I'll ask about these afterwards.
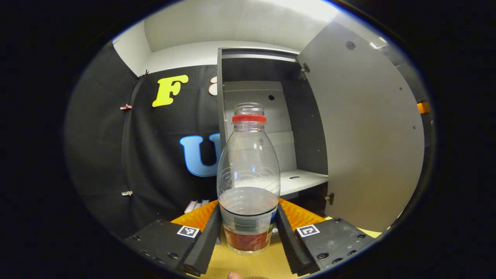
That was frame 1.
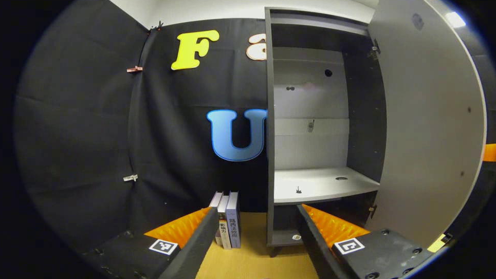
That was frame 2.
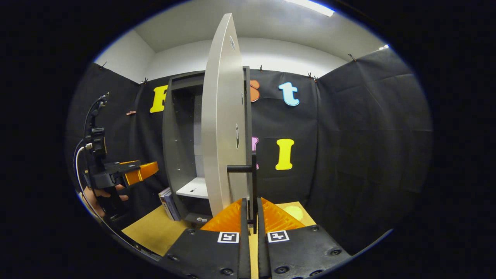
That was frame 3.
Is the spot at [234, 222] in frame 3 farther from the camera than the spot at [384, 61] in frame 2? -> No.
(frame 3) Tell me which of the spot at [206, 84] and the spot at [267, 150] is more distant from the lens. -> spot at [267, 150]
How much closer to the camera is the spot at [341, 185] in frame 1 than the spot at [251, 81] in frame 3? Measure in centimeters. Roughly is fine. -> 57
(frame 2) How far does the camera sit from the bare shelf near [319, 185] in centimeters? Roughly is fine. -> 47
